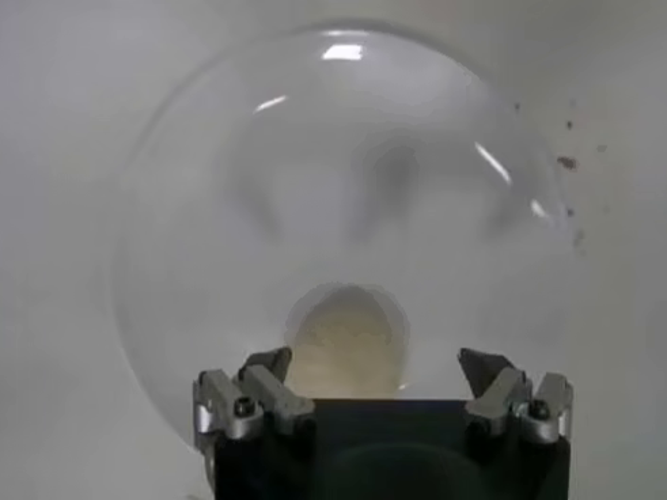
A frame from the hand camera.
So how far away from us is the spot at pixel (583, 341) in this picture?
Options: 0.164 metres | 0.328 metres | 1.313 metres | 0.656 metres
0.328 metres
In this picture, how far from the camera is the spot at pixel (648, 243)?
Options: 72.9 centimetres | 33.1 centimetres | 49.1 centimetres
33.1 centimetres
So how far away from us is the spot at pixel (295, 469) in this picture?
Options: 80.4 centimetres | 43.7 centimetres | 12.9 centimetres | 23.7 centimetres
12.9 centimetres
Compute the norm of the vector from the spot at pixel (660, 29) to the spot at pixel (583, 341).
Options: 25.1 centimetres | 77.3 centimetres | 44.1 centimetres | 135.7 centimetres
25.1 centimetres
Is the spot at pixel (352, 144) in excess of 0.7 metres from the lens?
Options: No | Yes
No
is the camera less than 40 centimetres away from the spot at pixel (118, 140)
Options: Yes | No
Yes
